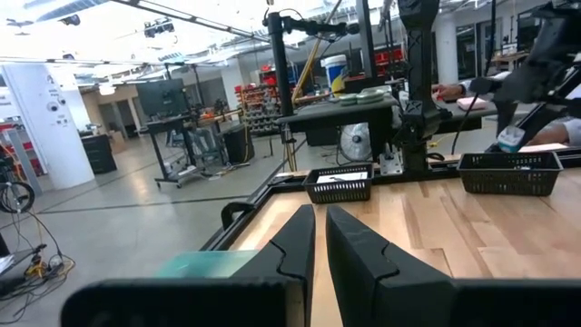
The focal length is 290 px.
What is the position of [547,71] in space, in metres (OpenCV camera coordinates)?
(0.391, -0.146, 0.446)

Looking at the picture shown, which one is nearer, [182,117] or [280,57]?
[280,57]

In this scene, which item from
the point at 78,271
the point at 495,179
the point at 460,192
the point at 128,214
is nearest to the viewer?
the point at 495,179

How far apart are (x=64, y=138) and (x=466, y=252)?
5.51 meters

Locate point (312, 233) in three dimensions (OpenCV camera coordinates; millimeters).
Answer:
(5, 18, 79)

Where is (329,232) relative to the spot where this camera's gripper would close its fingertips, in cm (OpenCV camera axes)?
(0.1, 0.2, -1.7)

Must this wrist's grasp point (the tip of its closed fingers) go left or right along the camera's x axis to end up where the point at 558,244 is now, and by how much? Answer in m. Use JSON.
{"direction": "right", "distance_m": 0.337}

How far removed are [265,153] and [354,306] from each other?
15.980 ft

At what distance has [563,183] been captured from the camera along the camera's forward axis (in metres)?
0.53

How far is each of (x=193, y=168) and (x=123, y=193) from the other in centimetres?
107.5

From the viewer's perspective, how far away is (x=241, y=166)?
4.46m

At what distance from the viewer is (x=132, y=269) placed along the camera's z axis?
2210 millimetres

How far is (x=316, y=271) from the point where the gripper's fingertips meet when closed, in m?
0.34

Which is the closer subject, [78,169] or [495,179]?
[495,179]

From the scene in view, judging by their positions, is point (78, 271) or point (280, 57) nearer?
point (280, 57)

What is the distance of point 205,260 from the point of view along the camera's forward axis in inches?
15.70

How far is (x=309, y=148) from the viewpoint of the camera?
3.90 meters

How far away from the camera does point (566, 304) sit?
0.115 feet

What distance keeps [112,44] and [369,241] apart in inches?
227.55

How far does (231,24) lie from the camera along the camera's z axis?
189.17 inches

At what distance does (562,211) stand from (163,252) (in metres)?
2.49

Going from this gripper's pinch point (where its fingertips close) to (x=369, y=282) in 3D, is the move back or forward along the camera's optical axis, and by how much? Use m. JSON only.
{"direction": "back", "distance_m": 0.049}

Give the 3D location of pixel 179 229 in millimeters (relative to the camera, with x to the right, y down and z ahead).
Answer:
(-1066, 590, 2746)

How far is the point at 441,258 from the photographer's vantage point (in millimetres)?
401

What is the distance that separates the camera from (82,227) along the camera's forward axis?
126.62 inches

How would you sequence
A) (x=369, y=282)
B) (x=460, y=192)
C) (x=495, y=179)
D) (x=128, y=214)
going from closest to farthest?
(x=369, y=282) < (x=495, y=179) < (x=460, y=192) < (x=128, y=214)

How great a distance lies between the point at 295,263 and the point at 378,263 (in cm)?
1.8
